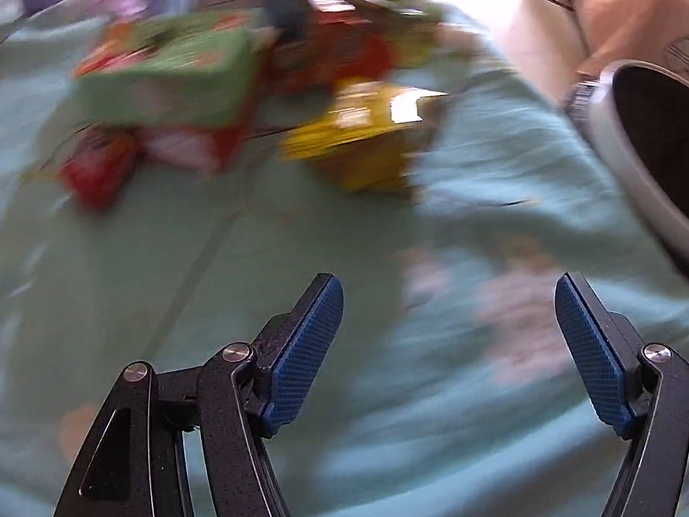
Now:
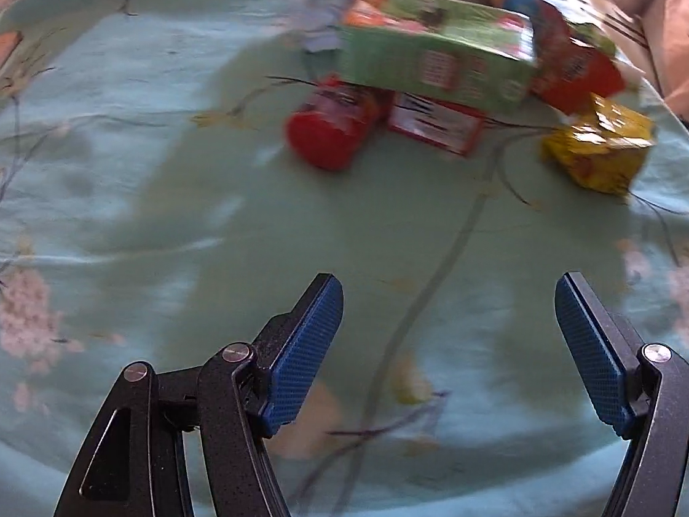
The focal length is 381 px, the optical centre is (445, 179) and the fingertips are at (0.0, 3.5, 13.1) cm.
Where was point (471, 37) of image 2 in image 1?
[177, 55]
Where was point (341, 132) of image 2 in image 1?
[91, 175]
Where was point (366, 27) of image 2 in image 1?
[89, 75]
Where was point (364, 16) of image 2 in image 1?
[92, 62]
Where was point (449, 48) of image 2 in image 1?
[146, 76]
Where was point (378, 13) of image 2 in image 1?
[110, 54]
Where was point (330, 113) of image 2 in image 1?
[85, 158]
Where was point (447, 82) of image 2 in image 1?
[158, 108]
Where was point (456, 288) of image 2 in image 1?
[191, 321]
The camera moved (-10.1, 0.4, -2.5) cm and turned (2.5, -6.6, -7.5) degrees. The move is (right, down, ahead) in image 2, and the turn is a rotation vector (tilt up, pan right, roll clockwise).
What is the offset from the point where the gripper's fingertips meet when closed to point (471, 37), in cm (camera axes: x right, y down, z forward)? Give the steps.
Same point in image 1: (177, 55)
Lens distortion: too large to triangulate
Estimated depth ≈ 16.2 cm
Right of the camera ≈ 1.2 cm
Down from the camera ≈ -6.4 cm
Offset = (right, down, depth) - fingertips = (1.2, -6.4, 16.2) - (0.0, 3.5, 13.1) = (1.2, -9.9, 3.1) cm
Between the fingers? no
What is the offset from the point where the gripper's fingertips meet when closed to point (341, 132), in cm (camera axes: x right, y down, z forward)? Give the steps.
Same point in image 1: (91, 175)
Lens distortion: too large to triangulate
Estimated depth ≈ 15.8 cm
Right of the camera = (x - centre x) · depth / focal length = (341 - 445) · 15.8 / 381 = -4.3 cm
Down from the camera = (y - centre y) · depth / focal length = (132 - 179) · 15.8 / 381 = -1.9 cm
Offset = (right, down, depth) - fingertips = (-4.3, -1.9, 15.8) - (0.0, 3.5, 13.1) = (-4.3, -5.4, 2.7) cm
Between the fingers? no
